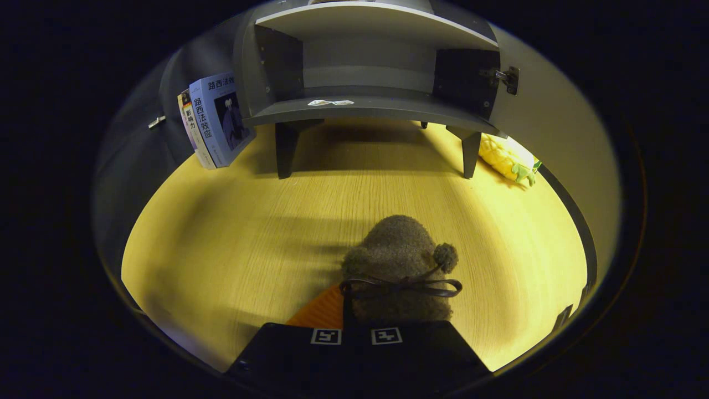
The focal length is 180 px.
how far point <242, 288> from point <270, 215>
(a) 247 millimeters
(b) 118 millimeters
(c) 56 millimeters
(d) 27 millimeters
b
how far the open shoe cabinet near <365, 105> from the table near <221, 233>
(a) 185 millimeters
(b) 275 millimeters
b
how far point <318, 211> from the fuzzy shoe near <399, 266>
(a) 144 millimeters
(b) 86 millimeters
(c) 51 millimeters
a
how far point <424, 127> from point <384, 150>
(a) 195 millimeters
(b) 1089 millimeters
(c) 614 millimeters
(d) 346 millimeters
a
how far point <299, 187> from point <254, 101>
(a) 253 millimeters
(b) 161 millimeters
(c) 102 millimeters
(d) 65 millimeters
b
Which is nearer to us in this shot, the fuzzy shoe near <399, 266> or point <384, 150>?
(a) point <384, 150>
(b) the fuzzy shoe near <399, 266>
b
